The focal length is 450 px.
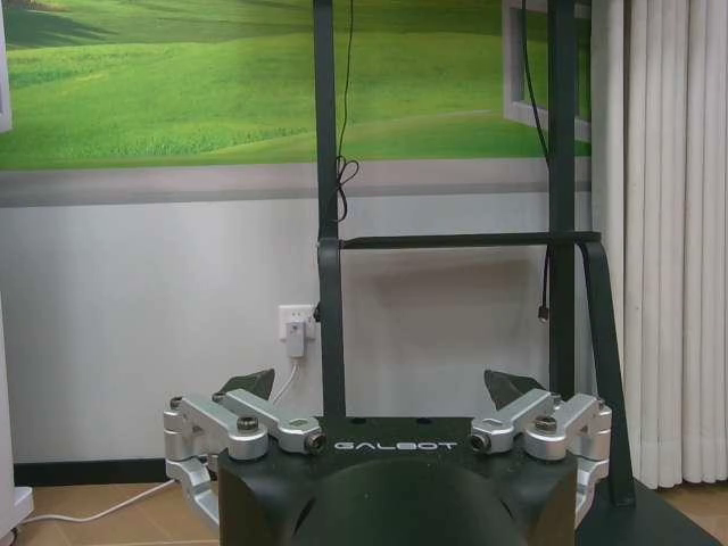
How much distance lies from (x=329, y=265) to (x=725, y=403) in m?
0.923

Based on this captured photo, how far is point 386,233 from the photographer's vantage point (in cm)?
106.9

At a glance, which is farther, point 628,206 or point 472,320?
point 472,320

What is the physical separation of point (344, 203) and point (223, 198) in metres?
0.303

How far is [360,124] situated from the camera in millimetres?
1053

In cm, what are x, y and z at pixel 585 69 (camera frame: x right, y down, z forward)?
(54.1, -49.2, 104.8)

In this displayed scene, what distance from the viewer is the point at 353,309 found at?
1079 millimetres

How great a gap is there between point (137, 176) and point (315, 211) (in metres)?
0.428

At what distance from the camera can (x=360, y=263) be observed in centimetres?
107.3

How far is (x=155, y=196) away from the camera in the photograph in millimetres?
1047

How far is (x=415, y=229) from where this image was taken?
107.4 centimetres

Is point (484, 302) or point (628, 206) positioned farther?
point (484, 302)

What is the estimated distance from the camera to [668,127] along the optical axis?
0.933 m

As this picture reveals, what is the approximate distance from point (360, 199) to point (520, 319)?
0.492 m

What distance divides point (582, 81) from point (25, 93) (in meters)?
1.308

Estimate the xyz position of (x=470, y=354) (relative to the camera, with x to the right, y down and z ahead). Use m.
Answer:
(0.277, 0.193, 1.096)

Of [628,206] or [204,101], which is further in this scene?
[204,101]

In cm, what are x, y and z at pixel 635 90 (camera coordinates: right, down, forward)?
(58.7, -39.4, 93.1)

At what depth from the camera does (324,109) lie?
2.997 feet

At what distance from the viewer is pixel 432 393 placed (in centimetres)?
109.9

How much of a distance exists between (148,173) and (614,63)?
3.499ft
